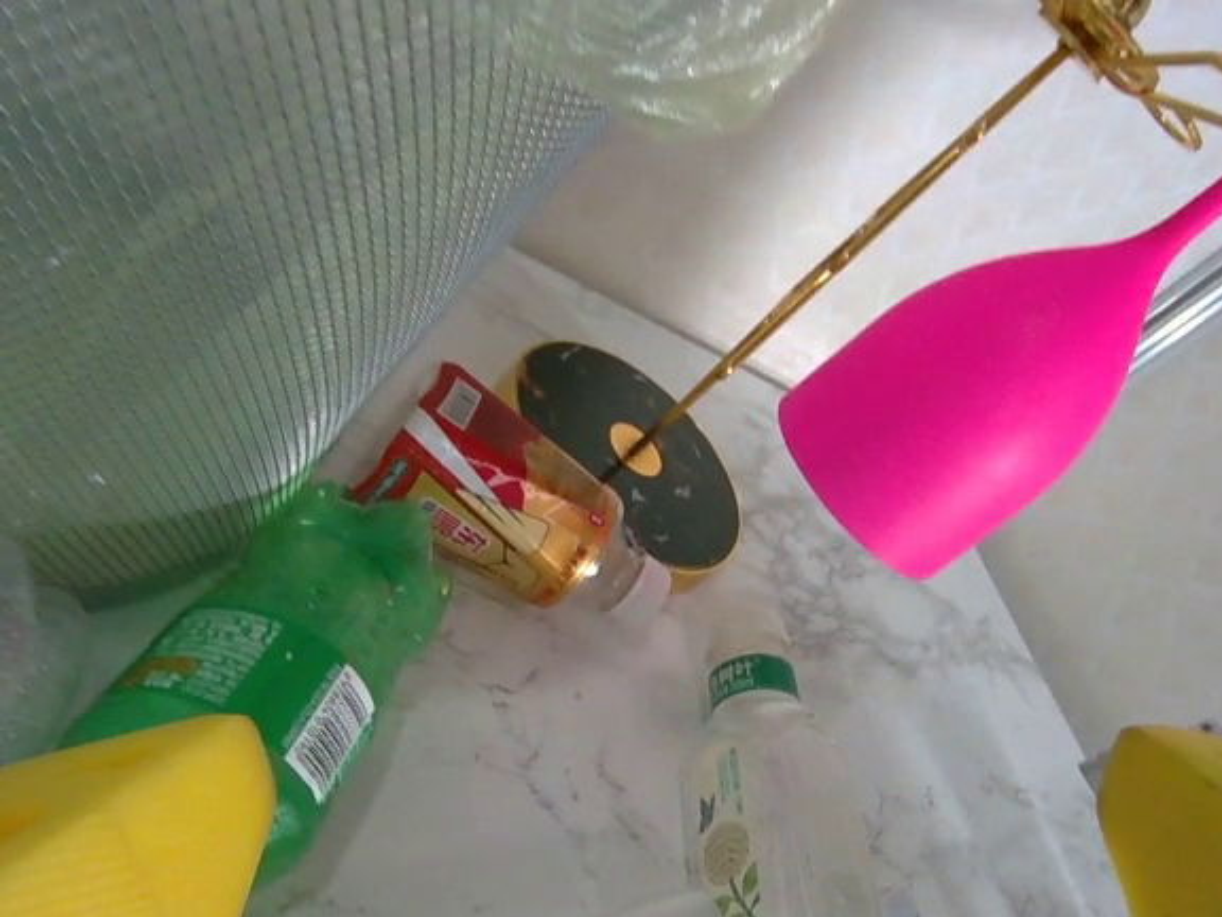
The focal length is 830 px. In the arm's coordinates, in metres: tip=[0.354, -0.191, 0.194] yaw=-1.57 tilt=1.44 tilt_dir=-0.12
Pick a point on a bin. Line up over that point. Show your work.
Bin: at (215, 215)
Going straight down, the gripper lands: below the image
Offset right in the image ≈ -0.082 m
Offset up in the image ≈ 0.081 m
Image right, in the arm's axes = (cos(yaw), sin(yaw)) = (cos(-1.57), sin(-1.57)) = (0.001, -1.000)
Image up, in the arm's axes = (-sin(yaw), cos(yaw)) = (1.000, 0.001)
Move = offset right × image right + offset up × image up = -0.082 × (0.001, -1.000) + 0.081 × (1.000, 0.001) = (0.081, 0.082) m
Target = tip + move = (0.354, -0.191) + (0.081, 0.082) = (0.435, -0.109) m
Length of the move = √(0.081² + 0.082²) = 0.115 m
Lined up already (within 0.02 m)? 0.115 ≥ 0.02, so no
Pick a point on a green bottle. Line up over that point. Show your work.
Green bottle: at (276, 637)
Going straight down, the gripper lands: below the image
Offset right in the image ≈ -0.031 m
Offset up in the image ≈ 0.081 m
Image right, in the arm's axes = (cos(yaw), sin(yaw)) = (cos(-1.57), sin(-1.57)) = (0.001, -1.000)
Image up, in the arm's axes = (-sin(yaw), cos(yaw)) = (1.000, 0.001)
Move = offset right × image right + offset up × image up = -0.031 × (0.001, -1.000) + 0.081 × (1.000, 0.001) = (0.081, 0.031) m
Target = tip + move = (0.354, -0.191) + (0.081, 0.031) = (0.435, -0.160) m
Length of the move = √(0.081² + 0.031²) = 0.087 m
Lined up already (within 0.02 m)? 0.087 ≥ 0.02, so no
